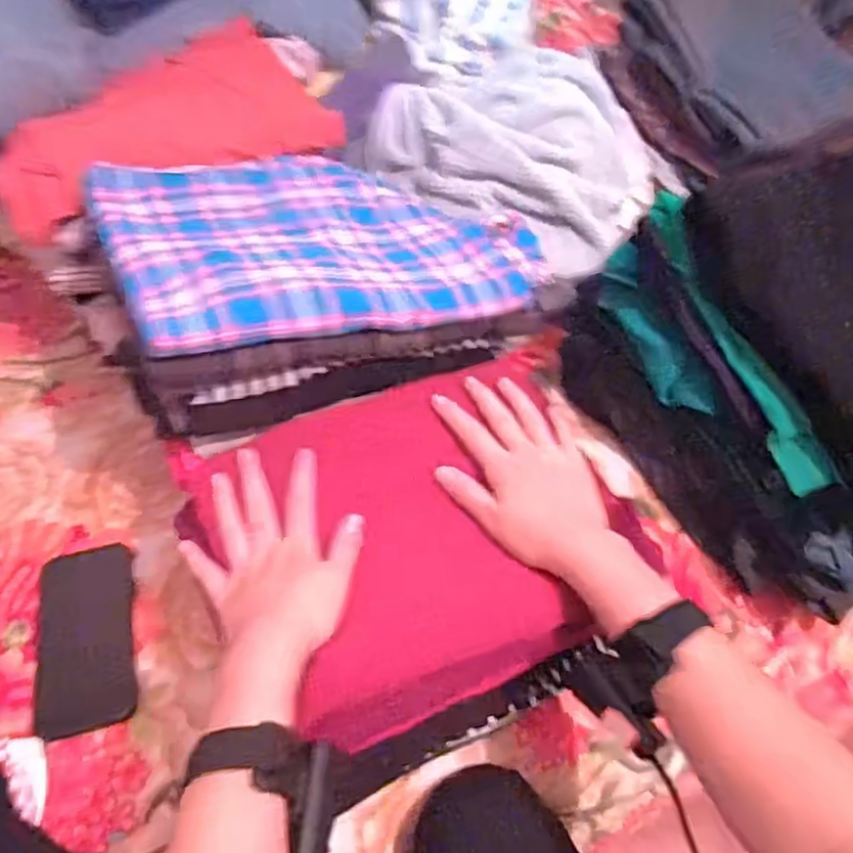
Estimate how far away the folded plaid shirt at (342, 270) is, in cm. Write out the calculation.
Opposite edges: (108, 261), (538, 241)
Actual size parallel to the image plane: about 38.5 cm
Size in pixels = sqrt((538 - 108)^2 + (261 - 241)^2) = 430 px
Focal length: about 710 px
Distance = focal length * actual size / size in pixels = 710 * 38.5 / 430 = 63.6 cm
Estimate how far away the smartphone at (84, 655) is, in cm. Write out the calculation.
Opposite edges: (86, 550), (84, 733)
Actual size parallel to the image plane: about 15.9 cm
Size in pixels = sqrt((86 - 84)^2 + (733 - 550)^2) = 183 px
Distance = focal length * actual size / size in pixels = 710 * 15.9 / 183 = 61.7 cm
